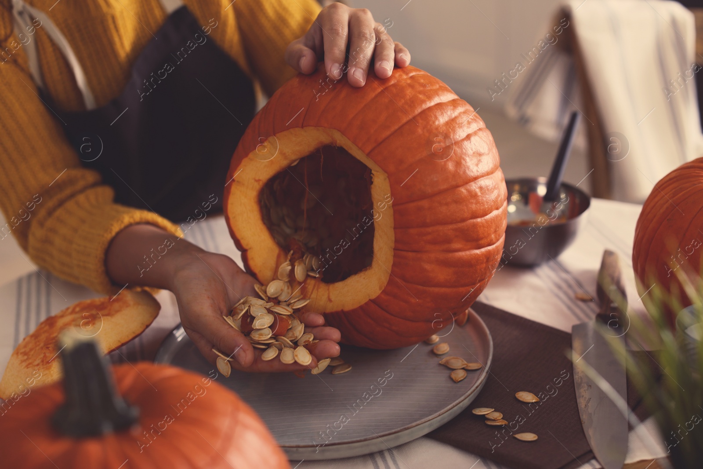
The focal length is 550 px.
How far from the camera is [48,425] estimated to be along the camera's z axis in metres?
0.33

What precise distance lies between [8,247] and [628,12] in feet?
8.36

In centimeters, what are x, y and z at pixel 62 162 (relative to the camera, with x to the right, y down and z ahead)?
(-54, -13, 102)

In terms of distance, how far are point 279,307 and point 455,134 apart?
0.30 metres

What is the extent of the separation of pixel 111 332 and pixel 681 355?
0.61 meters

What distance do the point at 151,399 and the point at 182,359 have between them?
37 centimetres

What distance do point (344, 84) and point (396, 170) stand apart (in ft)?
0.45

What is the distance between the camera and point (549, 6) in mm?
3131

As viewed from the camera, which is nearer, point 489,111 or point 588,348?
point 588,348

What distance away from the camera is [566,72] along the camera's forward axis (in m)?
1.62

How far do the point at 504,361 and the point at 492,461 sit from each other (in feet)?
0.55

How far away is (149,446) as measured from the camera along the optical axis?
0.34 metres

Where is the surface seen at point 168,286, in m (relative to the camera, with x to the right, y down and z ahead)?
(-0.27, 0.08, 0.79)

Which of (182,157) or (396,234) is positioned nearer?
(396,234)

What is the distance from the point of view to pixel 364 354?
0.72 meters

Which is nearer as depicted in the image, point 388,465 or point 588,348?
point 388,465

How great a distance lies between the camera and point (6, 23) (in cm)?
94

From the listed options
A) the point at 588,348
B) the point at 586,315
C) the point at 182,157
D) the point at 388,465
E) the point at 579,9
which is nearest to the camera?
the point at 388,465

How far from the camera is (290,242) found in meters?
0.79

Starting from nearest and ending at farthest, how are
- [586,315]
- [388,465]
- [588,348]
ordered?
1. [388,465]
2. [588,348]
3. [586,315]

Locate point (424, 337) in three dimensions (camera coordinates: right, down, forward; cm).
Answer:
(9, 13, 70)

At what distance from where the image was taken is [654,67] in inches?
64.3

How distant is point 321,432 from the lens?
1.89 ft
